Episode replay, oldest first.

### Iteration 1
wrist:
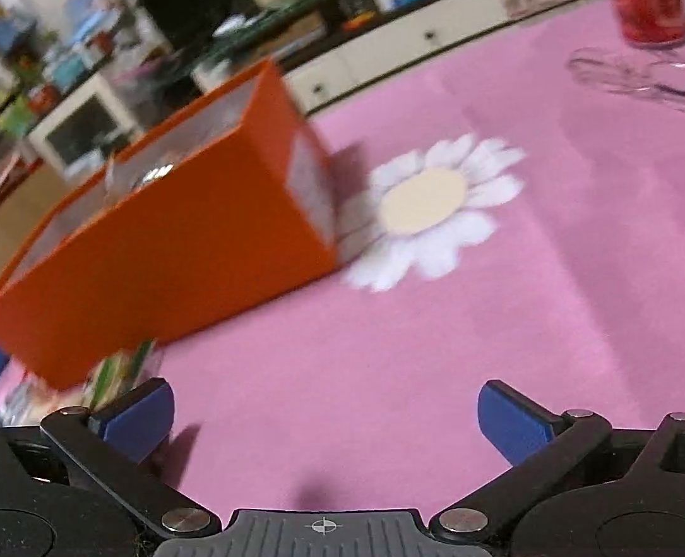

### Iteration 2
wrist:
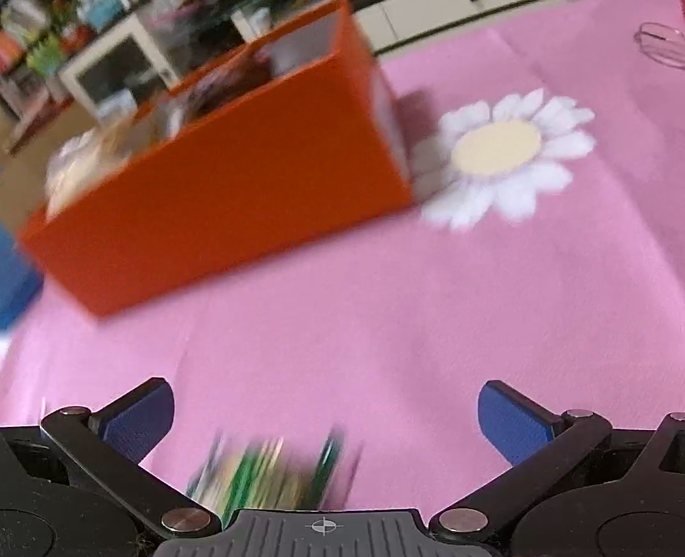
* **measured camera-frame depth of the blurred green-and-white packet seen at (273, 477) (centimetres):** 17
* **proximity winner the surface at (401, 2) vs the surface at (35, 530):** surface at (35, 530)
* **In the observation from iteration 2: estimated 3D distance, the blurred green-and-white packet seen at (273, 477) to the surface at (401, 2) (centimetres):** 148
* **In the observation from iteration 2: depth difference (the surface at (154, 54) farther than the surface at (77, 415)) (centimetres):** 145
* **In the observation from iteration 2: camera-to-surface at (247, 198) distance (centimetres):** 27
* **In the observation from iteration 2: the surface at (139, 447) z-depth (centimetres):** 11
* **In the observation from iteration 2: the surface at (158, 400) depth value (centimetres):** 12
